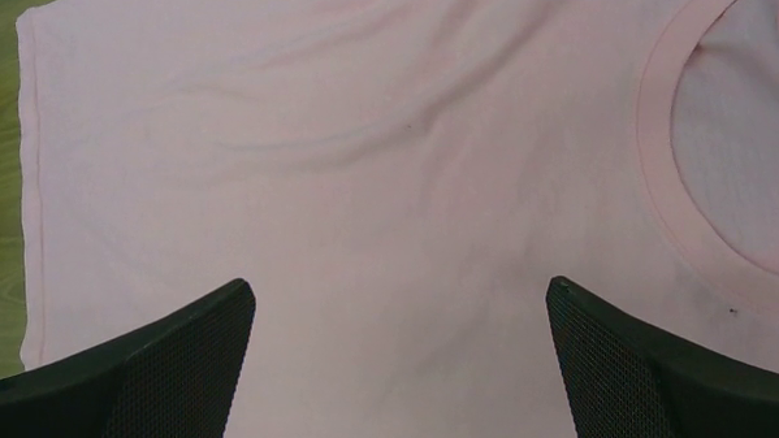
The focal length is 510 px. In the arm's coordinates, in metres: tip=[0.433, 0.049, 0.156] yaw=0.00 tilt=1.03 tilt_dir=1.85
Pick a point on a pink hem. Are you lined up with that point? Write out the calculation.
Pink hem: pixel (723, 268)
Spot straight below the gripper: (514, 282)
Gap right in the image ≈ 0.099 m
Gap up in the image ≈ 0.005 m
Image right, in the arm's axes = (cos(yaw), sin(yaw)) = (cos(0.00), sin(0.00)) = (1.000, 0.000)
Image up, in the arm's axes = (-sin(yaw), cos(yaw)) = (0.000, 1.000)
Move = gap right · image right + gap up · image up = 0.099 · (1.000, 0.000) + 0.005 · (0.000, 1.000) = (0.099, 0.005) m
New position = tip + move = (0.433, 0.049) + (0.099, 0.005) = (0.532, 0.054) m
Distance to move = √(0.099² + 0.005²) = 0.099 m
Lined up (within 0.02 m)? 0.099 ≥ 0.02, so no
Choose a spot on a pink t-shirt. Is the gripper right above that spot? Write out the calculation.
Pink t-shirt: pixel (397, 116)
Spot straight below the gripper: (514, 282)
Gap right in the image ≈ -0.068 m
Gap up in the image ≈ 0.099 m
Image right, in the arm's axes = (cos(yaw), sin(yaw)) = (cos(0.00), sin(0.00)) = (1.000, 0.000)
Image up, in the arm's axes = (-sin(yaw), cos(yaw)) = (0.000, 1.000)
Move = gap right · image right + gap up · image up = -0.068 · (1.000, 0.000) + 0.099 · (0.000, 1.000) = (-0.068, 0.099) m
New position = tip + move = (0.433, 0.049) + (-0.068, 0.099) = (0.365, 0.148) m
Distance to move = √((-0.068)² + 0.099²) = 0.120 m
Lined up (within 0.02 m)? 0.120 ≥ 0.02, so no
